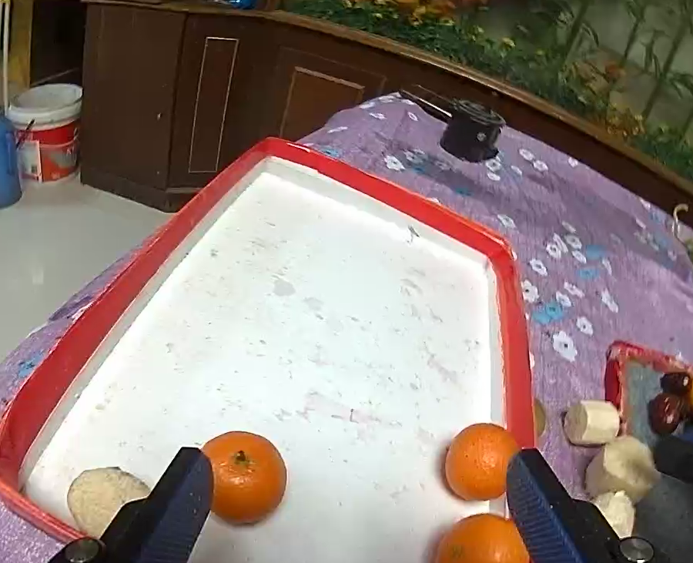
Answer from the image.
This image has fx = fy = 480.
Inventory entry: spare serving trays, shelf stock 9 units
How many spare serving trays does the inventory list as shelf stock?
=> 9 units
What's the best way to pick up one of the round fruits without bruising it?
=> Grip it gently around the sides.
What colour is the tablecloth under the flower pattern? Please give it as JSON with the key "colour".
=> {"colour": "purple"}
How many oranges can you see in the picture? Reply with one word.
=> Three
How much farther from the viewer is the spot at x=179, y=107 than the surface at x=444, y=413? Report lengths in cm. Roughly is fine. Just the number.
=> 115
